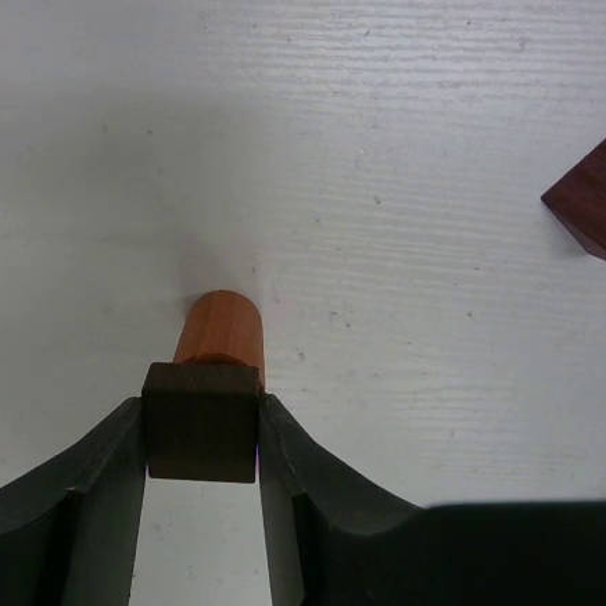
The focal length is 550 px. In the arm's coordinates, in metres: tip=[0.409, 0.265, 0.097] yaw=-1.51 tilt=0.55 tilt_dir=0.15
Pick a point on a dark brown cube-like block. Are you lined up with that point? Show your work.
Dark brown cube-like block: at (203, 422)
Spot straight below the gripper: (202, 407)
Offset right in the picture ≈ 0.001 m
Offset up in the picture ≈ 0.001 m
Picture right, in the arm's axes = (cos(yaw), sin(yaw)) = (cos(-1.51), sin(-1.51)) = (0.061, -0.998)
Picture up, in the arm's axes = (-sin(yaw), cos(yaw)) = (0.998, 0.061)
Move = offset right × picture right + offset up × picture up = 0.001 × (0.061, -0.998) + 0.001 × (0.998, 0.061) = (0.001, -0.001) m
New position = tip + move = (0.409, 0.265) + (0.001, -0.001) = (0.410, 0.264) m
Length of the move = √(0.001² + (-0.001)²) = 0.001 m
Lined up (within 0.02 m)? 0.001 < 0.02, so yes
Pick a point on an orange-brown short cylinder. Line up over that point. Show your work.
Orange-brown short cylinder: at (219, 327)
Spot straight below the gripper: (202, 407)
Offset right in the picture ≈ 0.004 m
Offset up in the picture ≈ 0.014 m
Picture right, in the arm's axes = (cos(yaw), sin(yaw)) = (cos(-1.51), sin(-1.51)) = (0.061, -0.998)
Picture up, in the arm's axes = (-sin(yaw), cos(yaw)) = (0.998, 0.061)
Move = offset right × picture right + offset up × picture up = 0.004 × (0.061, -0.998) + 0.014 × (0.998, 0.061) = (0.014, -0.003) m
New position = tip + move = (0.409, 0.265) + (0.014, -0.003) = (0.423, 0.262) m
Length of the move = √(0.014² + (-0.003)²) = 0.014 m
Lined up already (within 0.02 m)? 0.014 < 0.02, so yes
